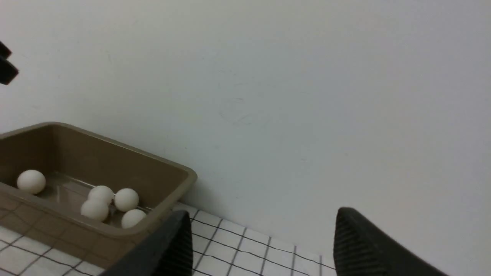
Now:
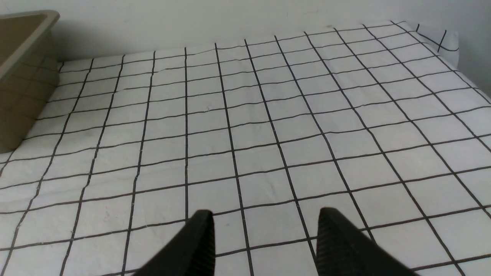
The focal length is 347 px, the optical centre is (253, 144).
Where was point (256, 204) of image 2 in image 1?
out of view
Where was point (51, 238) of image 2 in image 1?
out of view
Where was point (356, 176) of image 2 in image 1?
out of view
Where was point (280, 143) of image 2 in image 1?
hidden
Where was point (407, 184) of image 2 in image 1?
out of view
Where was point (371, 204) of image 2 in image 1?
out of view
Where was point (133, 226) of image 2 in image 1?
out of view
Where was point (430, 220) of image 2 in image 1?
out of view
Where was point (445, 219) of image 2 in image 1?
out of view
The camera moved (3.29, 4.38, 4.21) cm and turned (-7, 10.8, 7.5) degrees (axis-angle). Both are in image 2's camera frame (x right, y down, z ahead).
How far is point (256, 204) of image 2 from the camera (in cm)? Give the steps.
Same point in image 1: out of view, so can't triangulate
Estimated depth: about 32.7 cm
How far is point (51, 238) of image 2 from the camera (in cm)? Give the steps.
Same point in image 1: out of view, so can't triangulate
Estimated depth: about 31.3 cm
